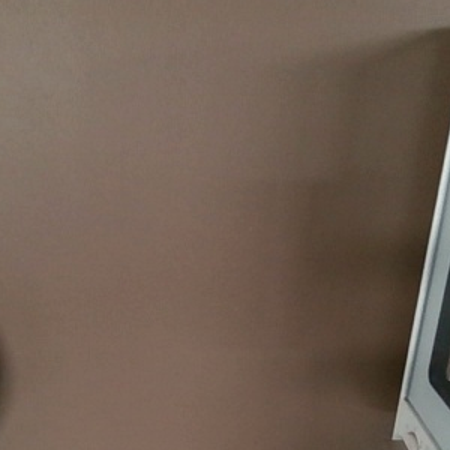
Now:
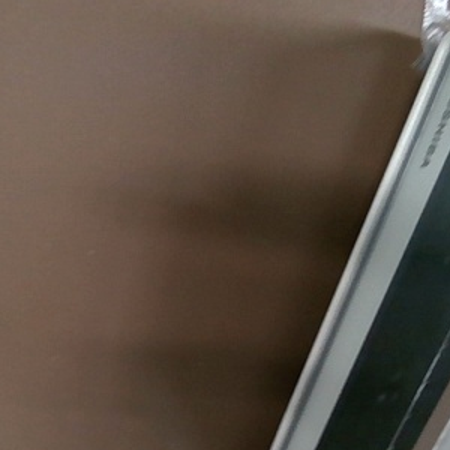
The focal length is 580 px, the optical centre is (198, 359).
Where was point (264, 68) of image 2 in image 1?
[348, 77]
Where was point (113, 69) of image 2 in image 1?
[248, 104]
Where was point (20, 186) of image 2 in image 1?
[200, 192]
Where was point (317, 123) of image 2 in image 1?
[394, 105]
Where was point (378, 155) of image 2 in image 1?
[448, 116]
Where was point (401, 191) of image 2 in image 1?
out of view
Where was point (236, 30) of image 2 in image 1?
[324, 59]
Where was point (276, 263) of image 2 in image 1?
[385, 212]
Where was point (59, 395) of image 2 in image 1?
[241, 336]
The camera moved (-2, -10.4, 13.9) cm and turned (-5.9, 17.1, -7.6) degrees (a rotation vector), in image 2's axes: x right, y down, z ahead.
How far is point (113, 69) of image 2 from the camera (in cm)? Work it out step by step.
Match in image 1: (248, 104)
Lens distortion: small
Corrected for the turn = (248, 104) rotated by (5.9, -17.1, 7.6) degrees = (111, 23)
Parallax in y = 23 - 69 = -46 px
Pixels from centre = 23 - 359 = -336 px
Depth = (focal length · move down - pixels from centre · move ahead) / parallax = (580 · (-10.4) - (-336) · 13.9) / (-46) = (-6032 - (-4670.4)) / (-46) = -1361.6 / (-46) = 29.6 cm
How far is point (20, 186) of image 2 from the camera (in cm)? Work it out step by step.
Match in image 1: (200, 192)
Lens distortion: small
Corrected for the turn = (200, 192) rotated by (5.9, -17.1, 7.6) degrees = (48, 107)
Parallax in y = 107 - 186 = -79 px
Pixels from centre = 107 - 359 = -252 px
Depth = (focal length · move down - pixels from centre · move ahead) / parallax = (580 · (-10.4) - (-252) · 13.9) / (-79) = (-6032 - (-3502.8)) / (-79) = -2529.2 / (-79) = 32.0 cm
